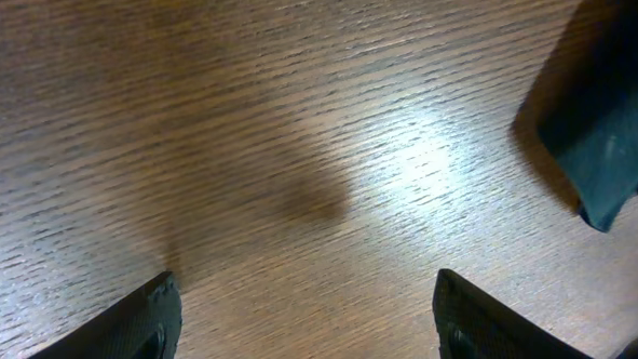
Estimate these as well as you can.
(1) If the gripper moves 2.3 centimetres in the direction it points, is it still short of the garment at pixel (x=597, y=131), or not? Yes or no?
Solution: Yes.
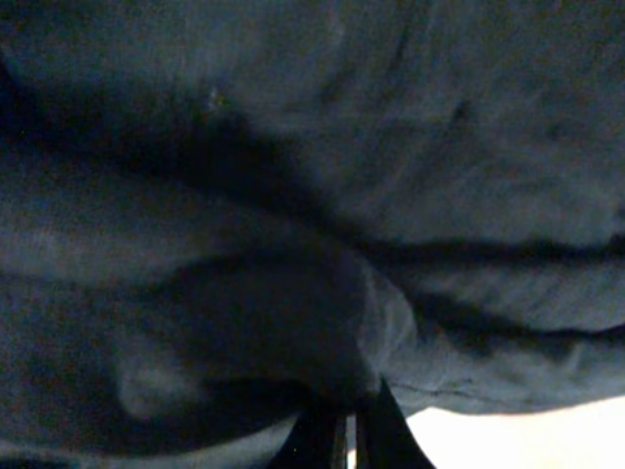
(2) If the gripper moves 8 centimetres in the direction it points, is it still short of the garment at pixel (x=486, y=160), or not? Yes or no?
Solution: No.
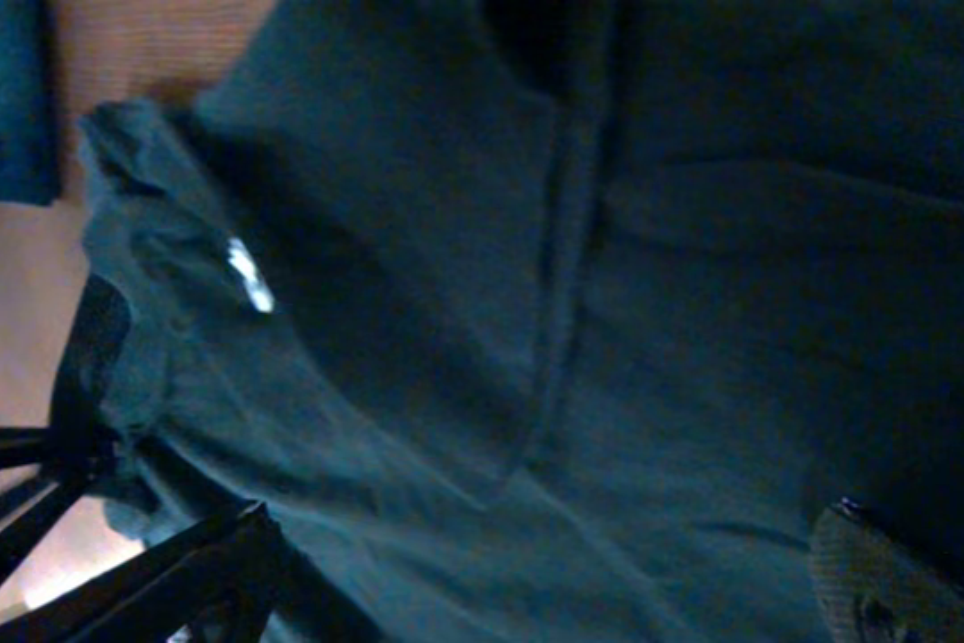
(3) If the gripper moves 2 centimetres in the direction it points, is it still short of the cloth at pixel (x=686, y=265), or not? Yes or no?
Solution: Yes.
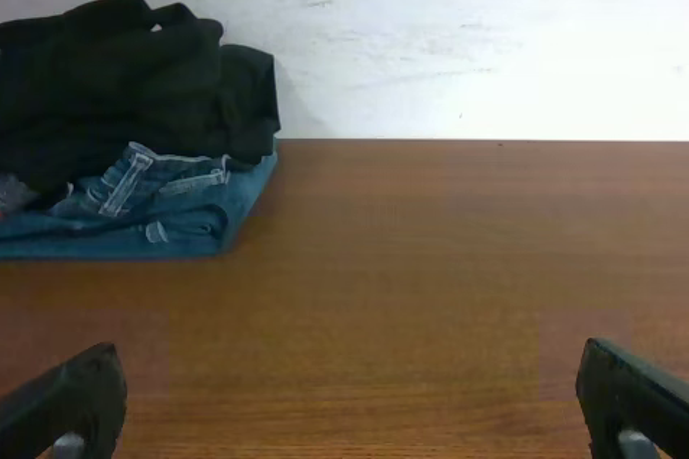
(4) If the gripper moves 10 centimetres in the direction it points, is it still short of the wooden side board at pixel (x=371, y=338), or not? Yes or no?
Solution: Yes.
